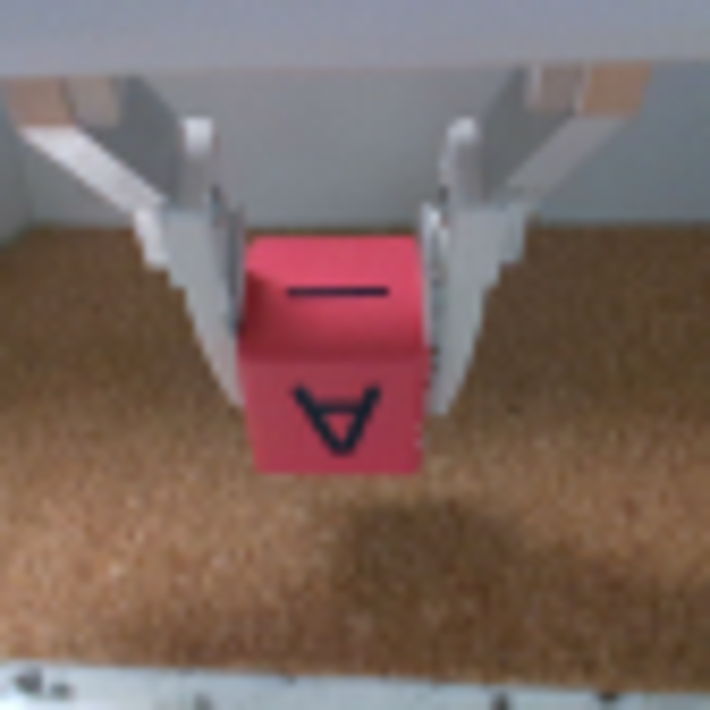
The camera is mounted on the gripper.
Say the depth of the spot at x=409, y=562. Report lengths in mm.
About 210 mm.

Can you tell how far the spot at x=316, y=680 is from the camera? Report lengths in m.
About 0.182 m.

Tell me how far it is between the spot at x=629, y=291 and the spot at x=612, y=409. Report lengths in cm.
About 9.1 cm.

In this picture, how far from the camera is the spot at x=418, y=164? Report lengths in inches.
About 16.5 in.

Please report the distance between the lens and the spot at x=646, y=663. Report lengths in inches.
About 7.1 in.

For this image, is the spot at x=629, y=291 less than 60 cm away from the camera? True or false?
True.

